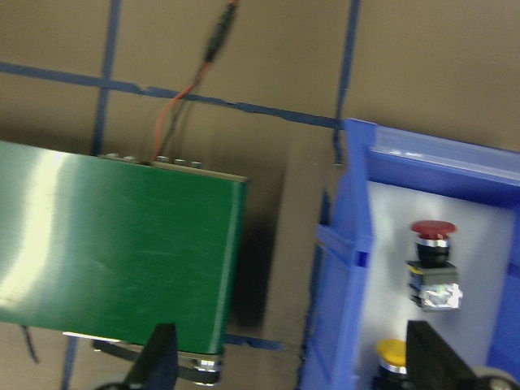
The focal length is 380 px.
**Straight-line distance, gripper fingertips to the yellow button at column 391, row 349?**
The fingertips are 242 millimeters from the yellow button at column 391, row 349.

